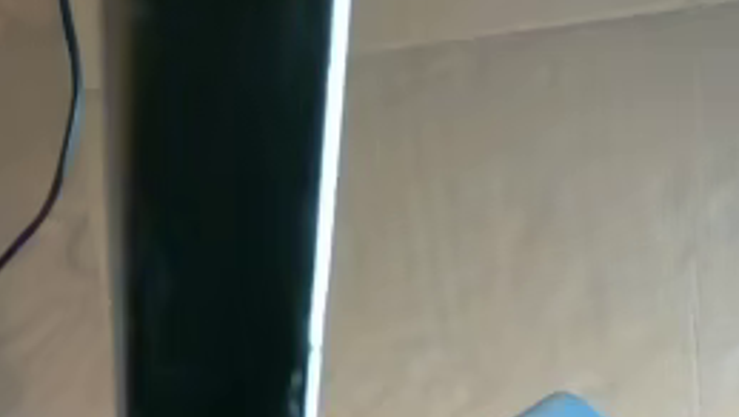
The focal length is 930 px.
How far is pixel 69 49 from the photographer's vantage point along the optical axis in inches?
36.44

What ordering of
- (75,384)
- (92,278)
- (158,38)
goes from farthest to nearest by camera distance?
(92,278) > (75,384) > (158,38)

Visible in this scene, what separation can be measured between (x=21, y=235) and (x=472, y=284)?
458mm

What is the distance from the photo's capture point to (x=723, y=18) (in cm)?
92.7

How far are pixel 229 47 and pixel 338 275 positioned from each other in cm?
92.5

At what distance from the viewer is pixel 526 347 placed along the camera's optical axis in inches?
38.81

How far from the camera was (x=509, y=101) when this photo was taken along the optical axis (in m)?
0.940

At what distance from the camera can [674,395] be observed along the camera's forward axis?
991mm

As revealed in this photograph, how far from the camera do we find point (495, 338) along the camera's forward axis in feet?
3.229

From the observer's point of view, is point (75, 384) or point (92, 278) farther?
point (92, 278)

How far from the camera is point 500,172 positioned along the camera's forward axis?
953 millimetres

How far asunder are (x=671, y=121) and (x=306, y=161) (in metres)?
0.942

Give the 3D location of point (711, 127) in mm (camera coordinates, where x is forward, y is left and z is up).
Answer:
(946, -319, 80)

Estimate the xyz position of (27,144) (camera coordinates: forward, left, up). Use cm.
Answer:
(76.6, 29.6, 5.5)

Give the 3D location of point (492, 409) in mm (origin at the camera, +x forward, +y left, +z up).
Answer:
(997, -119, -204)

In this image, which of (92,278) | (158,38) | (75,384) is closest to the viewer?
(158,38)

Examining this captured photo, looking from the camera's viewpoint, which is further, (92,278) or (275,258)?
(92,278)

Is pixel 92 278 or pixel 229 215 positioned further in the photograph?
pixel 92 278

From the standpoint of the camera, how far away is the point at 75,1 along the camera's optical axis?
2.988 ft

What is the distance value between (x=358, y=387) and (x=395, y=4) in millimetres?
395

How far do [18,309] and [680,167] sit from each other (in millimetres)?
634

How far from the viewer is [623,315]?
0.979m

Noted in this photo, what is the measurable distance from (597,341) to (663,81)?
263 millimetres
